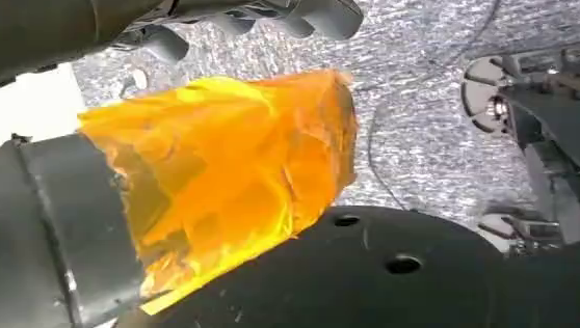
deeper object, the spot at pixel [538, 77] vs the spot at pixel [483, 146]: The spot at pixel [483, 146].
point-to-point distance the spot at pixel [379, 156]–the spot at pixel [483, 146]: 0.140 m.
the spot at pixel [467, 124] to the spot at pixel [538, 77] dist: 0.107 m.
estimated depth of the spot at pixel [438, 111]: 0.592 m.
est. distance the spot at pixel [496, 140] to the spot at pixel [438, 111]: 0.076 m.
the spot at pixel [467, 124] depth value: 0.578 m.
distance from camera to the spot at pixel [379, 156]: 0.663 m.
